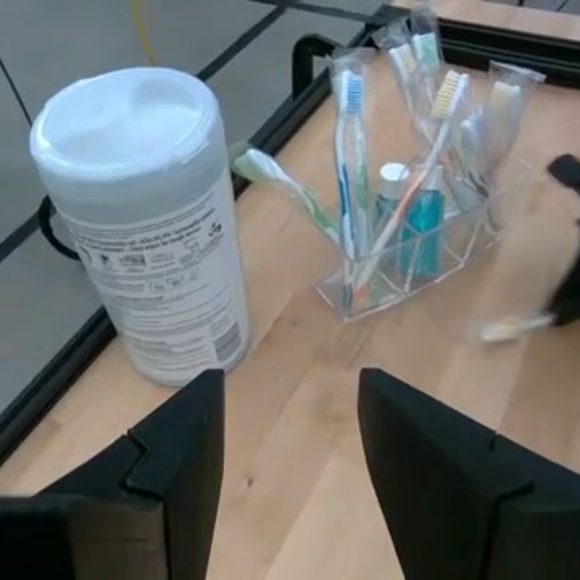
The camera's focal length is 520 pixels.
Projected onto the approach axis, the distance from the fingertips to the toothbrush located at (256, 166) comes to 10 inches.
The gripper, to aim squarely at the toothbrush located at (256, 166), must move in the image up.
